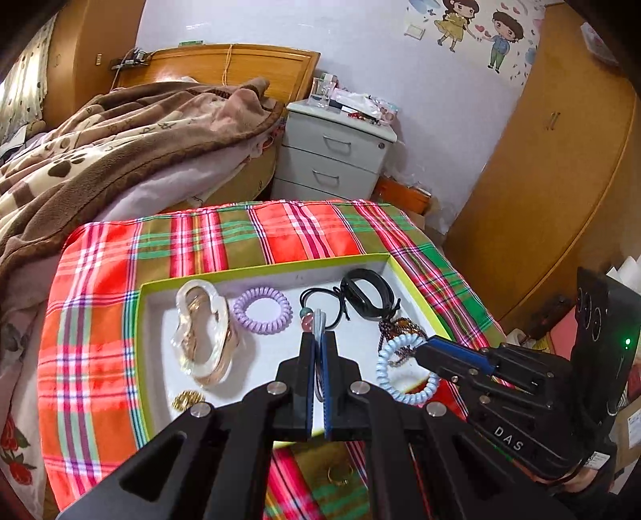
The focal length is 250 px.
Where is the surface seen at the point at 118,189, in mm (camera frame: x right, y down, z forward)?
(-363, -157, 323)

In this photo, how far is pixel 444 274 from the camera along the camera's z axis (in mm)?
352

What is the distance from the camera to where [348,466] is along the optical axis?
0.15 m

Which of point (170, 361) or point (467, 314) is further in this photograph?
point (467, 314)

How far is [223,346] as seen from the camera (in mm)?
161

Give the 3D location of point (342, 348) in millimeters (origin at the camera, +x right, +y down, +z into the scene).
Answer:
(24, 69, 225)

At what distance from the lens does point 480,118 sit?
35.07 inches

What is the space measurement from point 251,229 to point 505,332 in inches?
39.01

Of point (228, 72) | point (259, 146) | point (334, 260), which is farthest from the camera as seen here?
point (228, 72)

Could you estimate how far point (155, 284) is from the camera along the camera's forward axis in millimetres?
184

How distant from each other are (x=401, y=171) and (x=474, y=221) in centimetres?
48.2

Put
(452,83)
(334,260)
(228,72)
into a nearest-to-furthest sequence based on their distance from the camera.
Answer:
(334,260), (452,83), (228,72)

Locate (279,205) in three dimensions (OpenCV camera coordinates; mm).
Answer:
(-54, -100, 342)

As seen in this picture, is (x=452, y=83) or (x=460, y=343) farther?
(x=452, y=83)

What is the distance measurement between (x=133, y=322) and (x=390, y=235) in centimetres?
36.7

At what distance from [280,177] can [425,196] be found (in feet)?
2.34

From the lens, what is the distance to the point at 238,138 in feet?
1.79

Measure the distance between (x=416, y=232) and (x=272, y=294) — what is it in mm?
303

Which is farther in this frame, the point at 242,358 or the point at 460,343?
the point at 460,343

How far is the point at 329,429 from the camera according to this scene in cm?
6.7

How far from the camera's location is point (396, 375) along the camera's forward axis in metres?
0.22

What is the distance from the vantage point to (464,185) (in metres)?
1.17

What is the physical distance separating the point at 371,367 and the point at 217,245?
0.21 metres
